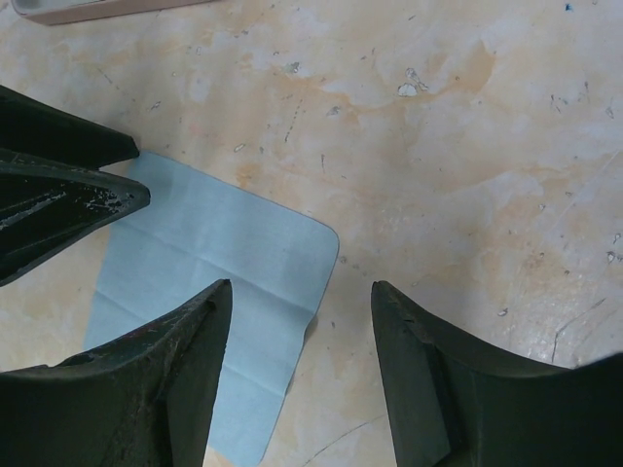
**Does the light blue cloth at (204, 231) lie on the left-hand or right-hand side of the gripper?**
left

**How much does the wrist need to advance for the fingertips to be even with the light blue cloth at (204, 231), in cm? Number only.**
5

